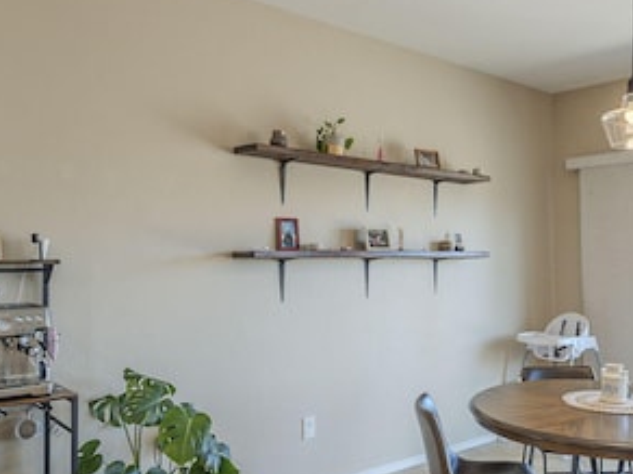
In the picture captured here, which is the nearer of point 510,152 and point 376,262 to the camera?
point 376,262

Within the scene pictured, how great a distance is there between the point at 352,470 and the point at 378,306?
0.98 meters

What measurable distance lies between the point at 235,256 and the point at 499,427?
1.64 metres

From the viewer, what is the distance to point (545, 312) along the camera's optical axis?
4.85m

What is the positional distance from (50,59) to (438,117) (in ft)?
7.74

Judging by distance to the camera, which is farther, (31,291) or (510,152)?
(510,152)

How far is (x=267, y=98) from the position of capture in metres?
3.45

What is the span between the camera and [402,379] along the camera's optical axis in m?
3.93

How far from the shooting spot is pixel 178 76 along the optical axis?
3171 millimetres

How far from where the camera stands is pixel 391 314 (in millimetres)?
3907

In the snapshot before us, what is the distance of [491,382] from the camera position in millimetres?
4450

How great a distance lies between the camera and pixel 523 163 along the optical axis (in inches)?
187

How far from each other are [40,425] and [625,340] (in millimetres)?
3718

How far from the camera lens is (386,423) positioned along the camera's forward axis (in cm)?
384

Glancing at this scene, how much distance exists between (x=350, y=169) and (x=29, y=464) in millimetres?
2150

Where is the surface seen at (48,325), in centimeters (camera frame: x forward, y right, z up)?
(252, -98, -34)

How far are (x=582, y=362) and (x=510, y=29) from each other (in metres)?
2.40

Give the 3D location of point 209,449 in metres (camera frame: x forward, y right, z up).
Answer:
(2.67, -0.43, -0.88)

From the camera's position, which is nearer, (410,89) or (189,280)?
(189,280)

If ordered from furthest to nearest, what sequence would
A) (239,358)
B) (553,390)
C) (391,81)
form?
1. (391,81)
2. (239,358)
3. (553,390)

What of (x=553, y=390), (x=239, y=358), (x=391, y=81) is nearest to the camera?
(x=553, y=390)

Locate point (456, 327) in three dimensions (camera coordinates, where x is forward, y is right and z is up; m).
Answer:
(4.25, 0.98, -0.63)

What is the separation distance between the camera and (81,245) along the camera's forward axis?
2875 millimetres
